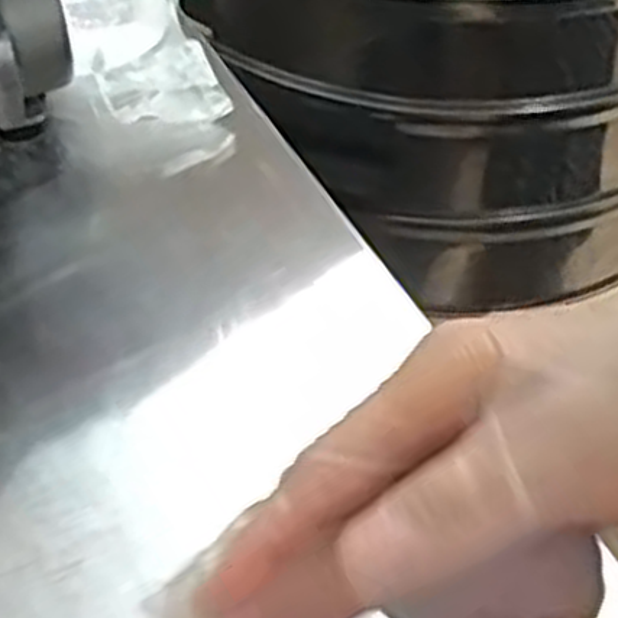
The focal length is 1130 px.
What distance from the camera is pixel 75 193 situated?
55.9 centimetres

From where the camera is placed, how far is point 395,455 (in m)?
0.274

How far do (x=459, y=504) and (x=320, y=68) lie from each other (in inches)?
24.26

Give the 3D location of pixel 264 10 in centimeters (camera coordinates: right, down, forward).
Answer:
(-3.3, -21.7, 80.3)

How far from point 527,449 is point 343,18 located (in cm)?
61.4

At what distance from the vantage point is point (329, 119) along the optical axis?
78.8 cm

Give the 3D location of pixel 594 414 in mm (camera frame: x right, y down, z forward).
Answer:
(63, 23, 259)

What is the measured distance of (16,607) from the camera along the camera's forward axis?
1.240 ft

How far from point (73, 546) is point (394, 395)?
16.5cm

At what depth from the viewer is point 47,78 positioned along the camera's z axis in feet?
1.753

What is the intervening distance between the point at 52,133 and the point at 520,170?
17.84 inches

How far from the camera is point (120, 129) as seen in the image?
1.828 feet

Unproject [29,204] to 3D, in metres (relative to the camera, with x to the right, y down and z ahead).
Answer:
(-0.139, -0.052, 0.550)

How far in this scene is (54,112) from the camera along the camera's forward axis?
1.804ft

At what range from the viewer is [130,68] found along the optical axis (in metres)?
0.567

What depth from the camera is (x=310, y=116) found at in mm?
787
